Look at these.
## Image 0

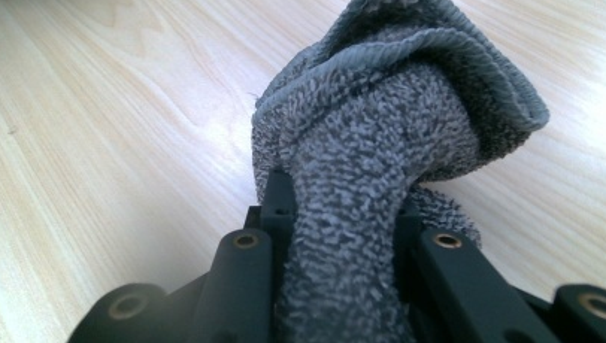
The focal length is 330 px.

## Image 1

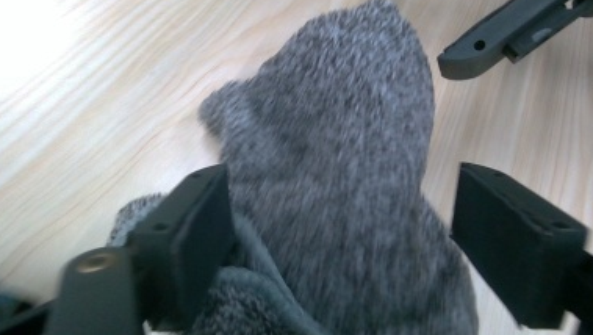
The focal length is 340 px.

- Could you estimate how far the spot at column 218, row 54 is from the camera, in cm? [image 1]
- 17.0 cm.
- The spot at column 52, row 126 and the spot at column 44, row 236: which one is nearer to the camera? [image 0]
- The spot at column 44, row 236.
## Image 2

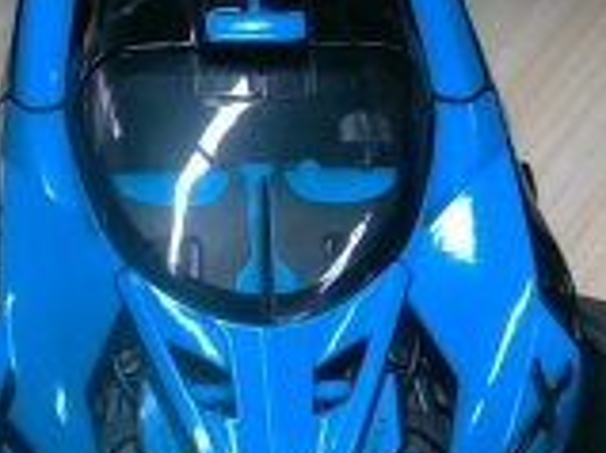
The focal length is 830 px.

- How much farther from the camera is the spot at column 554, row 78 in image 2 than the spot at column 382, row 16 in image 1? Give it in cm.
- 5.5 cm.
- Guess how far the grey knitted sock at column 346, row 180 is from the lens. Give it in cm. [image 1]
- 7.9 cm.
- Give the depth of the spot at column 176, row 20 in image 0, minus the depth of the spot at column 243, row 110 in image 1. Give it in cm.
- 11.8 cm.
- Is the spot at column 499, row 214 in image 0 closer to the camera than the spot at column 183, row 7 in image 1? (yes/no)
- Yes.
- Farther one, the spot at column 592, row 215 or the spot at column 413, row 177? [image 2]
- The spot at column 592, row 215.
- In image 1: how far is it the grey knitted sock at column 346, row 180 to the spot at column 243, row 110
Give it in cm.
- 4.4 cm.
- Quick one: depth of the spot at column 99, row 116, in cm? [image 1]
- 14.8 cm.
